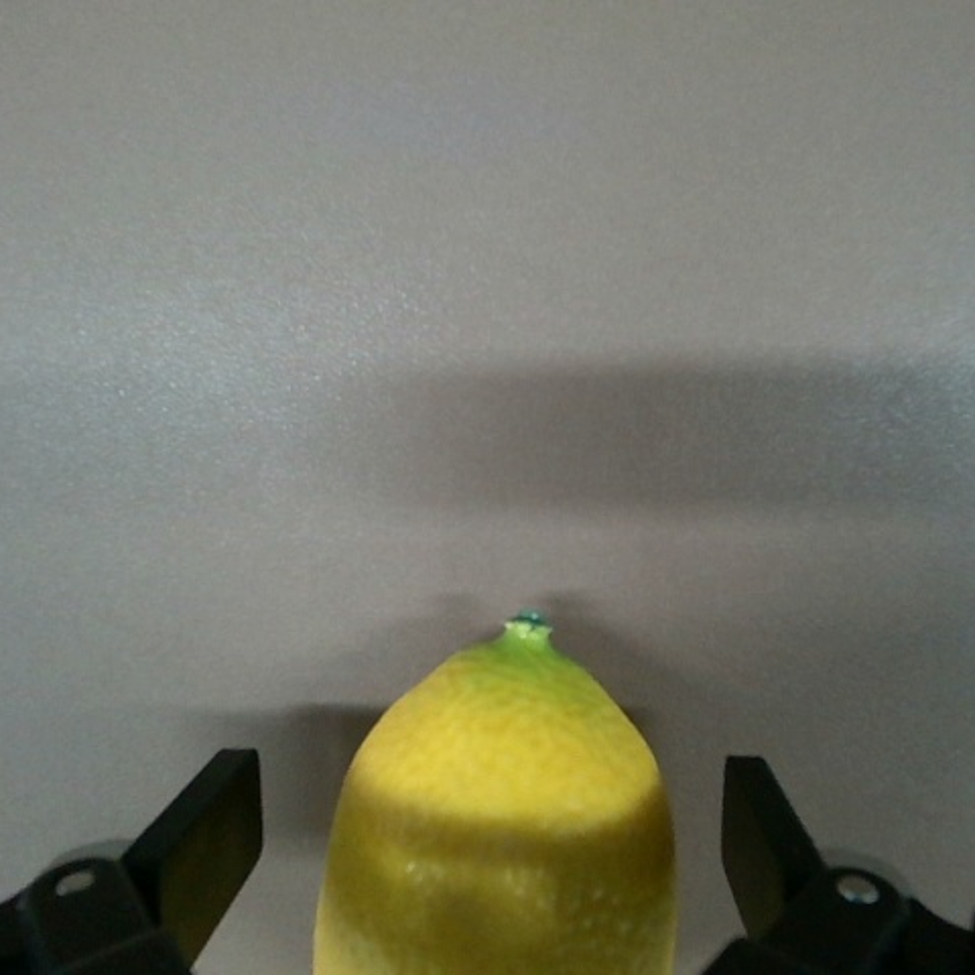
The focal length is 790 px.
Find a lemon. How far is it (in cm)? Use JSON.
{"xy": [502, 843], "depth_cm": 11.5}
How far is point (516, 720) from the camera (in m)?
0.126
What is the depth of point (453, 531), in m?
0.163
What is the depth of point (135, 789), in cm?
16.8
